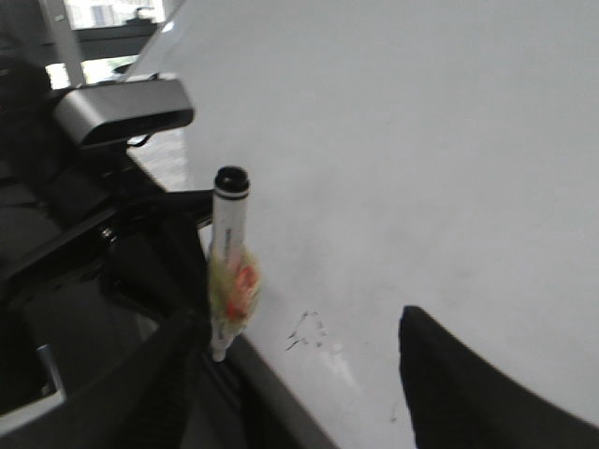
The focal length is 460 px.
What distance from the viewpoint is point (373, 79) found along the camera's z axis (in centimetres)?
46.4

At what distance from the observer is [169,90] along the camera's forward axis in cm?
25.0

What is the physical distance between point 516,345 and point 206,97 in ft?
1.735

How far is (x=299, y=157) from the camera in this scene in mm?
483

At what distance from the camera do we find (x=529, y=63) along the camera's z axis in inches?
14.43

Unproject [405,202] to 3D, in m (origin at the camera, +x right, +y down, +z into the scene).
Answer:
(0.084, -0.010, 0.377)

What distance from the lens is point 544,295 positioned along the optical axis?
0.286m

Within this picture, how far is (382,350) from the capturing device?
12.95 inches

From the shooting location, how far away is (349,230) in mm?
398

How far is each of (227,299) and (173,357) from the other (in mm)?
111

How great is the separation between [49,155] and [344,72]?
32.1cm

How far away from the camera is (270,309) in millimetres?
410

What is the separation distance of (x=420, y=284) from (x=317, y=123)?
0.224 m

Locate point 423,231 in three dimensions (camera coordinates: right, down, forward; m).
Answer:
(0.093, 0.013, 0.354)

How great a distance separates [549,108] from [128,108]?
29.0 cm

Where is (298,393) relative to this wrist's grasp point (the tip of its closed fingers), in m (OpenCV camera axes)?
(-0.004, 0.105, 0.236)

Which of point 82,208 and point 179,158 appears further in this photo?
point 179,158

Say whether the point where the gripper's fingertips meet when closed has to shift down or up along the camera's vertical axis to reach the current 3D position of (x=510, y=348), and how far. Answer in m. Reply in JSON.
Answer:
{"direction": "down", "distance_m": 0.050}

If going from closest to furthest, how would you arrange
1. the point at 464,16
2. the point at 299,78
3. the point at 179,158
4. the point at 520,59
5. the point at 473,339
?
the point at 473,339
the point at 520,59
the point at 464,16
the point at 299,78
the point at 179,158

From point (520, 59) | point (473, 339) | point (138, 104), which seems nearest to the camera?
point (138, 104)

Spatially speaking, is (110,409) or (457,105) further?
(457,105)

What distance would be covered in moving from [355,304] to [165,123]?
0.199 meters

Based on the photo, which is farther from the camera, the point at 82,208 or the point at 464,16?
the point at 464,16

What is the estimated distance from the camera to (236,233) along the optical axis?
0.181 metres

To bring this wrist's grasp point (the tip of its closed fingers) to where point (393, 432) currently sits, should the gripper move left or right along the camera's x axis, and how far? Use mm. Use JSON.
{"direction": "right", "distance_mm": 58}

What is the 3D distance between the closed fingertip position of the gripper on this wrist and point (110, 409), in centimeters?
5.4

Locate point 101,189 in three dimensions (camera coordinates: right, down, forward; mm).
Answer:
(-112, -14, 257)
